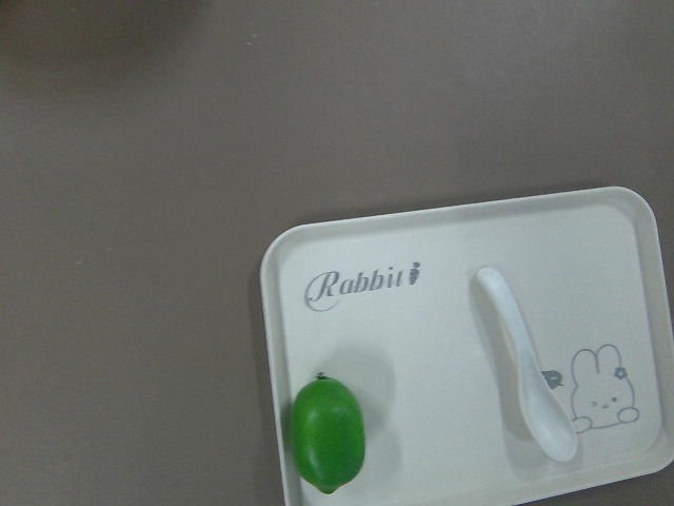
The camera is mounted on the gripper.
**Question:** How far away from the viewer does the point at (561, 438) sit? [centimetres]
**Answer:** I'd estimate 35.5 centimetres.

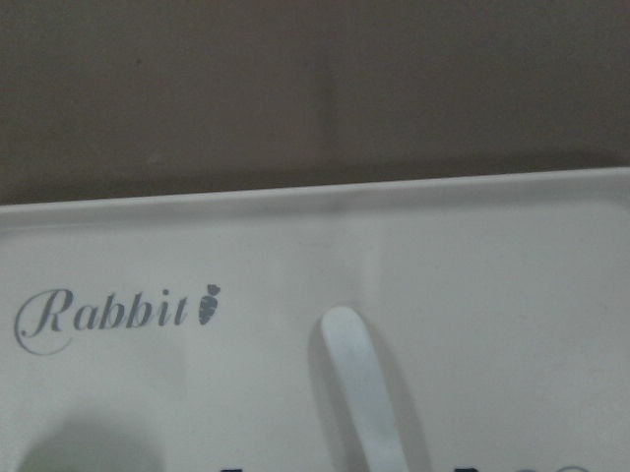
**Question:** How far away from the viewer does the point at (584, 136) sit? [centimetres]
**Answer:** I'd estimate 18.0 centimetres.

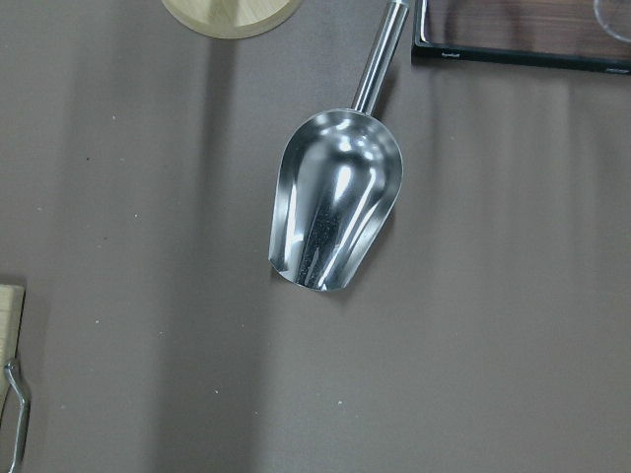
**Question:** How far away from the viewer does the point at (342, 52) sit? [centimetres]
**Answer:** I'd estimate 41.1 centimetres.

